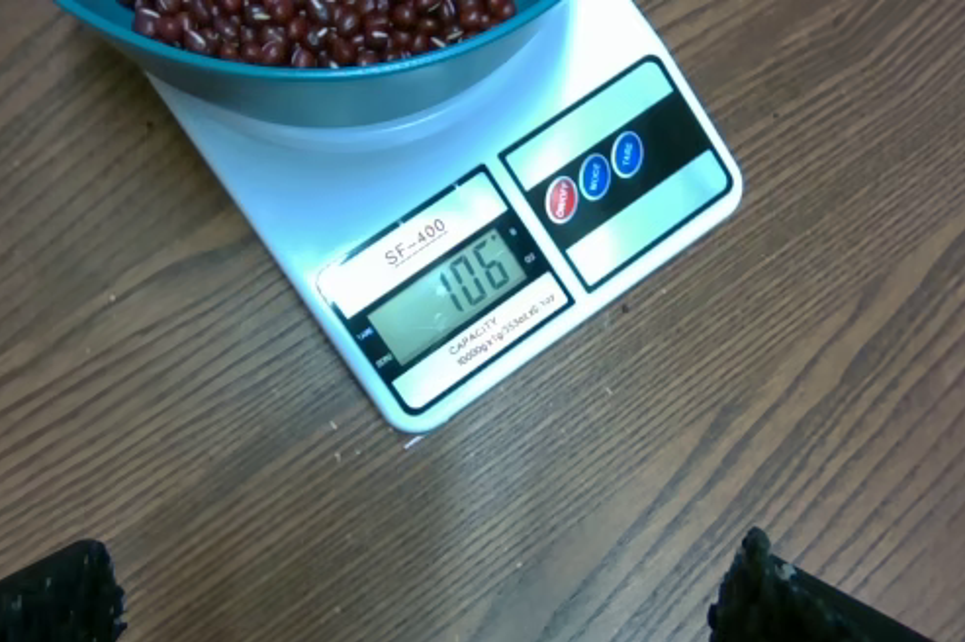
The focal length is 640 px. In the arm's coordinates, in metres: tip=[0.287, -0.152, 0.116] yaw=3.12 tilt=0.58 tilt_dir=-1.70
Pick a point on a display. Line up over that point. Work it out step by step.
Display: at (460, 286)
Spot straight below the gripper: (403, 494)
Gap right in the picture ≈ 0.018 m
Gap up in the picture ≈ 0.068 m
Picture right, in the arm's axes = (cos(yaw), sin(yaw)) = (cos(3.12), sin(3.12)) = (-1.000, 0.022)
Picture up, in the arm's axes = (-sin(yaw), cos(yaw)) = (-0.022, -1.000)
Move = gap right * picture right + gap up * picture up = 0.018 * (-1.000, 0.022) + 0.068 * (-0.022, -1.000) = (-0.019, -0.068) m
Goal = tip + move = (0.287, -0.152) + (-0.019, -0.068) = (0.268, -0.220) m
Length of the move = sqrt((-0.019)^2 + (-0.068)^2) = 0.071 m
Lined up to begin with (within 0.02 m)? 0.071 >= 0.02, so no
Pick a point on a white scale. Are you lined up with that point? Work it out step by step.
White scale: at (460, 224)
Spot straight below the gripper: (403, 494)
Gap right in the picture ≈ 0.017 m
Gap up in the picture ≈ 0.089 m
Picture right, in the arm's axes = (cos(yaw), sin(yaw)) = (cos(3.12), sin(3.12)) = (-1.000, 0.022)
Picture up, in the arm's axes = (-sin(yaw), cos(yaw)) = (-0.022, -1.000)
Move = gap right * picture right + gap up * picture up = 0.017 * (-1.000, 0.022) + 0.089 * (-0.022, -1.000) = (-0.019, -0.089) m
Goal = tip + move = (0.287, -0.152) + (-0.019, -0.089) = (0.268, -0.241) m
Length of the move = sqrt((-0.019)^2 + (-0.089)^2) = 0.091 m
Lined up (within 0.02 m)? 0.091 >= 0.02, so no
